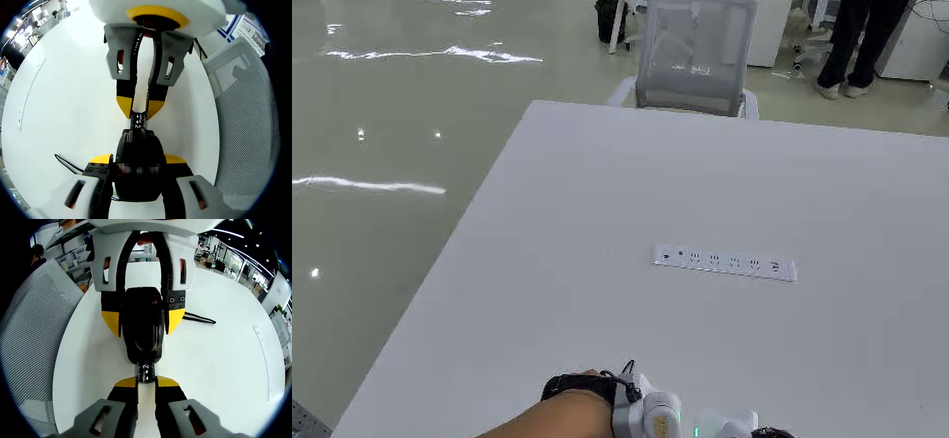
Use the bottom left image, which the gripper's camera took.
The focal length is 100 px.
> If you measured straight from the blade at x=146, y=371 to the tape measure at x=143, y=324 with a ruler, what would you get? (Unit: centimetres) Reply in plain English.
That's roughly 6.6 centimeters.
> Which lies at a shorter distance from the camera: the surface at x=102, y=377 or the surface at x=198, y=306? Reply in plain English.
Looks like the surface at x=102, y=377.
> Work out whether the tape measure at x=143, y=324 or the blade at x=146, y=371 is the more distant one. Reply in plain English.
I'd go with the blade.
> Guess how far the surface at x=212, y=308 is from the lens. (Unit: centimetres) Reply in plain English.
It's 21.2 centimeters away.
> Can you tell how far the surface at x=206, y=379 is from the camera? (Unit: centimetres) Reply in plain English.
Roughly 11.8 centimeters.
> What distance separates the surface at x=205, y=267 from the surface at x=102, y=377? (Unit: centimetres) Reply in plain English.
About 427.1 centimeters.
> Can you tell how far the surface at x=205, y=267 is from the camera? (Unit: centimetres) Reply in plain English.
About 262.8 centimeters from the camera.
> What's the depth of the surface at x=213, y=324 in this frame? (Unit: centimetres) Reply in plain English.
Around 18.1 centimeters.
